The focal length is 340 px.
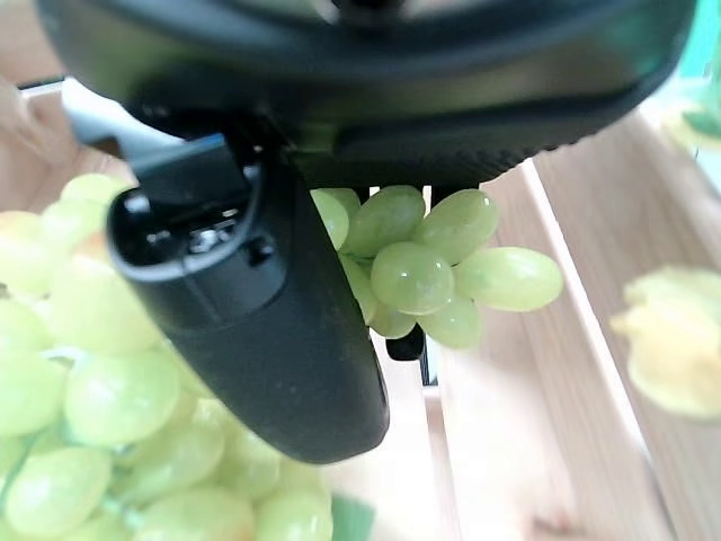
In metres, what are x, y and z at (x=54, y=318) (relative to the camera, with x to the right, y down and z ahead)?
(-0.069, 0.009, 0.076)

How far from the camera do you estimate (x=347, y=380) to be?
72 millimetres

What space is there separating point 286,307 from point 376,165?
1.77 inches

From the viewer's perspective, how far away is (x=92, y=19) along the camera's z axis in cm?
3.8

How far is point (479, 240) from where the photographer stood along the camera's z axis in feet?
0.337

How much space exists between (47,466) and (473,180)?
12.9 centimetres

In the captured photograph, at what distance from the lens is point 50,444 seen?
0.082 m

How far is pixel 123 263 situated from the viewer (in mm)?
51

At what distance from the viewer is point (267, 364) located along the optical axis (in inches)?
2.49

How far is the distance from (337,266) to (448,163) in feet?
0.127

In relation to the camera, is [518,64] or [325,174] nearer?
[518,64]

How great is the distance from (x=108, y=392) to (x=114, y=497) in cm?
3.2

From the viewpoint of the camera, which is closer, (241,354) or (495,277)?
(241,354)

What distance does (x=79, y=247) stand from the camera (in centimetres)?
7.2

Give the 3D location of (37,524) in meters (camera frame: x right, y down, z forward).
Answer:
(-0.074, 0.056, 0.075)

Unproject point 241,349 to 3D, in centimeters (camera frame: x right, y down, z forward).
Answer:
(-2.1, 1.2, 6.0)

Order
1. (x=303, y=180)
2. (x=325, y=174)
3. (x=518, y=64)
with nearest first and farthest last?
1. (x=518, y=64)
2. (x=303, y=180)
3. (x=325, y=174)

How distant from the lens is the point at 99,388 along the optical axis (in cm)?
7.8

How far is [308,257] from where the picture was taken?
0.060m

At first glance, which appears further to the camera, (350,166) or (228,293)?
(350,166)

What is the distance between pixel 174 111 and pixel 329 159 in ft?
0.115

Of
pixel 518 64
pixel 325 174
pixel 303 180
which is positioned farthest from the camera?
pixel 325 174

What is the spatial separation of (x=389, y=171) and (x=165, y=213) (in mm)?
53
